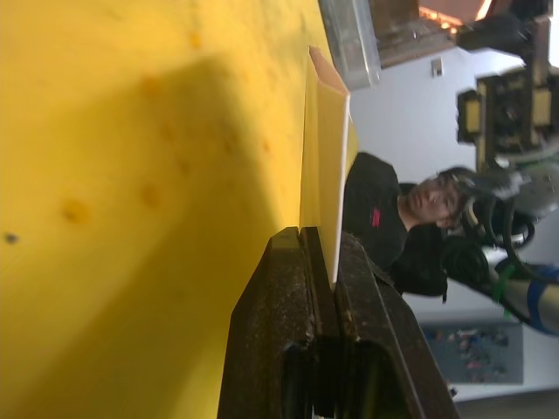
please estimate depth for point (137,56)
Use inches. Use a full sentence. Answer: The camera sees point (137,56) at a depth of 3.8 in.
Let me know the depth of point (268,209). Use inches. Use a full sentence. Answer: The range from the camera to point (268,209) is 6.2 in.
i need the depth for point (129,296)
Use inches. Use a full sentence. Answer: In camera coordinates, point (129,296) has a depth of 3.1 in.
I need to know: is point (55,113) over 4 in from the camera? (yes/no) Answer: no
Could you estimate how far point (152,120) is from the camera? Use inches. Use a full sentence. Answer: The distance from the camera to point (152,120) comes out to 3.8 in.
